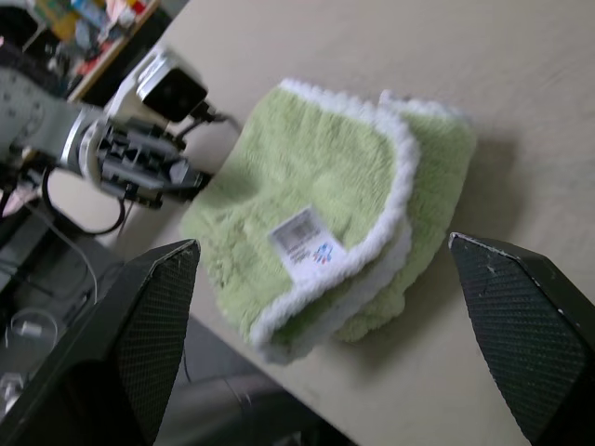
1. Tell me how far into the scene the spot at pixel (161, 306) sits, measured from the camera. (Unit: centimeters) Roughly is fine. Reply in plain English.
The camera sees the spot at pixel (161, 306) at a depth of 7 cm.
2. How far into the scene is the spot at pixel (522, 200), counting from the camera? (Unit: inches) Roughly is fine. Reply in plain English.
In this image, the depth of the spot at pixel (522, 200) is roughly 7 in.
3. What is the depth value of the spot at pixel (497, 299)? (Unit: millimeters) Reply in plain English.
The spot at pixel (497, 299) is at a depth of 80 mm.
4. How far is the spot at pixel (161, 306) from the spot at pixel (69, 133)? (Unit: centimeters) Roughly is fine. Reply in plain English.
The Euclidean distance from the spot at pixel (161, 306) to the spot at pixel (69, 133) measures 29 cm.
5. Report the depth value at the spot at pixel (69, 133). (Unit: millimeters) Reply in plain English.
The spot at pixel (69, 133) lies at roughly 299 mm from the camera.
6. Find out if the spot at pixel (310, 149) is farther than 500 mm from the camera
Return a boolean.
False
